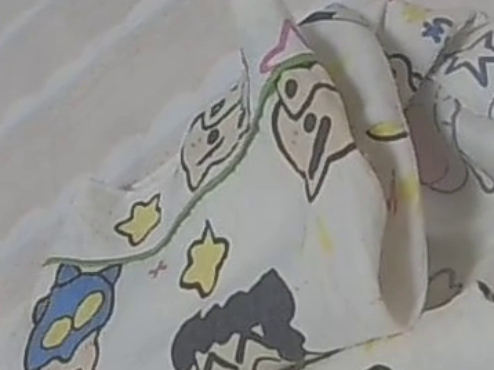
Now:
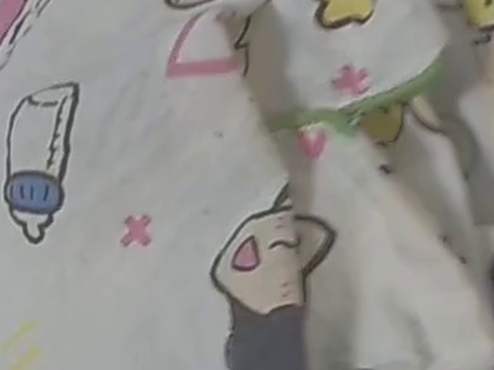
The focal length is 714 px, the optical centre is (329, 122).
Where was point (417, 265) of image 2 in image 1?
out of view
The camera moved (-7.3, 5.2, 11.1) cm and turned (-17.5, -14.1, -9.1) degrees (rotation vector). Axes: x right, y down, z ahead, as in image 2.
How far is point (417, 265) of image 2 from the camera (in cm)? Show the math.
In image 1: out of view, so can't triangulate
Depth ~ 12.3 cm
